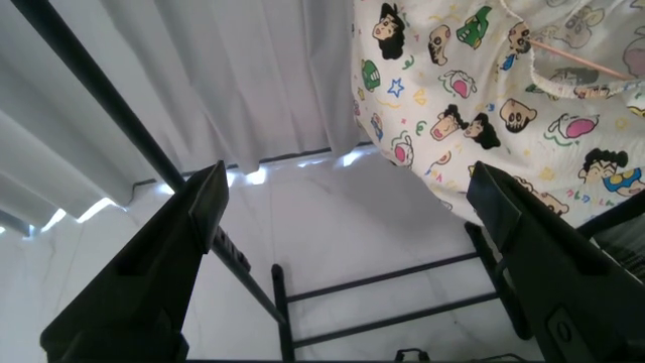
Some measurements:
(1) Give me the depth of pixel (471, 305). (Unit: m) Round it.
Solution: It's about 1.04 meters away.
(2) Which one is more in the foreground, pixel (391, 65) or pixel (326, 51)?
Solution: Pretty sure it's pixel (391, 65).
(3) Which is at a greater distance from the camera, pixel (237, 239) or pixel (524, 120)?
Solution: My answer is pixel (237, 239).
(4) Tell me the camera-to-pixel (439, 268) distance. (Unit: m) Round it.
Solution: Maybe 1.11 meters.
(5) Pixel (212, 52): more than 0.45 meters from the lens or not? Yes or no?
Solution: Yes.
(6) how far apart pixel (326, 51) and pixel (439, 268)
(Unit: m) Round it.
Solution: About 0.82 meters apart.
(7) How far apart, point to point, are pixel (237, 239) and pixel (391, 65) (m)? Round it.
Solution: The distance is about 0.96 meters.
